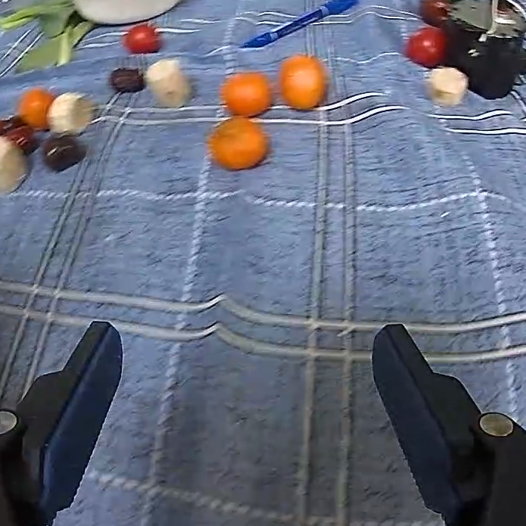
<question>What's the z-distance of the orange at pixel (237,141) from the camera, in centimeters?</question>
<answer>26.1</answer>
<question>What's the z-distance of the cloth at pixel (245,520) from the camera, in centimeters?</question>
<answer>14.8</answer>
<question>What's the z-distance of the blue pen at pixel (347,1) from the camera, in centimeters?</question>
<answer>40.2</answer>
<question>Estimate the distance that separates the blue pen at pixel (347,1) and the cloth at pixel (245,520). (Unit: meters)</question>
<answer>0.416</answer>
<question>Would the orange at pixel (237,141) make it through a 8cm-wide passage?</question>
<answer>Yes.</answer>
